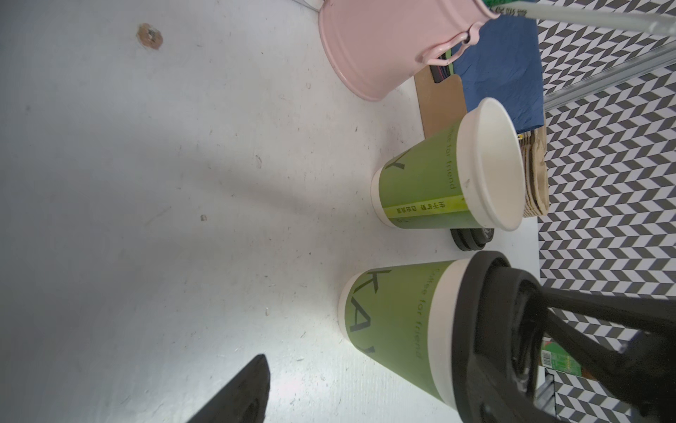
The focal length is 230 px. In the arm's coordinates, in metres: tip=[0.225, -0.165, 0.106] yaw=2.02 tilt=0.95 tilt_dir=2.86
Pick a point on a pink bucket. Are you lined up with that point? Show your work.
Pink bucket: pixel (383, 38)
Spot straight below the gripper: (268, 325)
Gap right in the image ≈ 0.048 m
Gap up in the image ≈ 0.197 m
Image right, in the arm's axes = (cos(yaw), sin(yaw)) = (cos(2.02), sin(2.02)) = (-0.434, 0.901)
Image up, in the arm's axes = (-sin(yaw), cos(yaw)) = (-0.901, -0.434)
Move = gap right × image right + gap up × image up = 0.048 × (-0.434, 0.901) + 0.197 × (-0.901, -0.434) = (-0.198, -0.042) m
New position = tip + move = (0.225, -0.165) + (-0.198, -0.042) = (0.027, -0.207) m
Distance to move = √((-0.198)² + (-0.042)²) = 0.202 m
Lined up (within 0.02 m)? 0.202 ≥ 0.02, so no
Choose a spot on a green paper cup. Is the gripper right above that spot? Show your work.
Green paper cup: pixel (454, 182)
Spot straight below the gripper: (268, 325)
Gap right in the image ≈ 0.087 m
Gap up in the image ≈ 0.091 m
Image right, in the arm's axes = (cos(yaw), sin(yaw)) = (cos(2.02), sin(2.02)) = (-0.434, 0.901)
Image up, in the arm's axes = (-sin(yaw), cos(yaw)) = (-0.901, -0.434)
Move = gap right × image right + gap up × image up = 0.087 × (-0.434, 0.901) + 0.091 × (-0.901, -0.434) = (-0.120, 0.039) m
New position = tip + move = (0.225, -0.165) + (-0.120, 0.039) = (0.105, -0.126) m
Distance to move = √((-0.120)² + 0.039²) = 0.126 m
Lined up (within 0.02 m)? 0.126 ≥ 0.02, so no
